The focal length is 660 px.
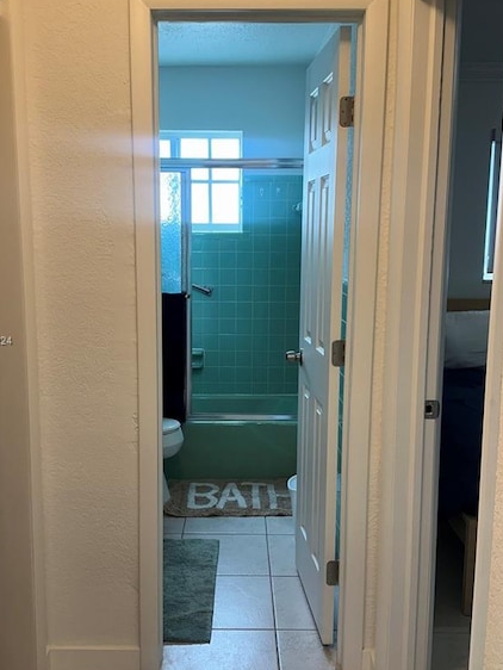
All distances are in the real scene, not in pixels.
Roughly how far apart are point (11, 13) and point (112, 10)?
0.92 feet

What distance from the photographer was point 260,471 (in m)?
4.01

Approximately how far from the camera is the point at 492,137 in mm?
3689

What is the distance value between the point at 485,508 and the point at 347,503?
92 centimetres

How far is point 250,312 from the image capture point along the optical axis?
4491 millimetres

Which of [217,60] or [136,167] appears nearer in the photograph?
[136,167]

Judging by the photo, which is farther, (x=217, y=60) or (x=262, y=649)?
(x=217, y=60)

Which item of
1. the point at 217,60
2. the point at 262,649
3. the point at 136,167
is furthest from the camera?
the point at 217,60

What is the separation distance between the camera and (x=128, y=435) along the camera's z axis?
2103mm

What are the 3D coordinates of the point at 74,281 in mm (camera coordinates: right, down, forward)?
(-543, -162, 2024)

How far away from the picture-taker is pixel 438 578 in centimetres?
281

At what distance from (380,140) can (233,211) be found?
2.56 meters

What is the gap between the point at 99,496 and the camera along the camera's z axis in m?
2.13

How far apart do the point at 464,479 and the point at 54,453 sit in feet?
5.45

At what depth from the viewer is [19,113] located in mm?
1878

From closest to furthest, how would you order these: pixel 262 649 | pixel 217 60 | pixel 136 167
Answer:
pixel 136 167 → pixel 262 649 → pixel 217 60

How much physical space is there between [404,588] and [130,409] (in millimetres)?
1006

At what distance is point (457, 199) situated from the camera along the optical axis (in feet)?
12.4

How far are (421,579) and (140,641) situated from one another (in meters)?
0.95

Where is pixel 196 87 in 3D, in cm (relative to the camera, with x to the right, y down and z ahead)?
(-35, -156, 419)

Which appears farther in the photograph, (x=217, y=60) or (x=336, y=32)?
(x=217, y=60)

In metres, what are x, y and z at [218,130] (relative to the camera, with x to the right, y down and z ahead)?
(-0.21, -1.31, 4.26)

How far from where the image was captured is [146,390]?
2070 mm
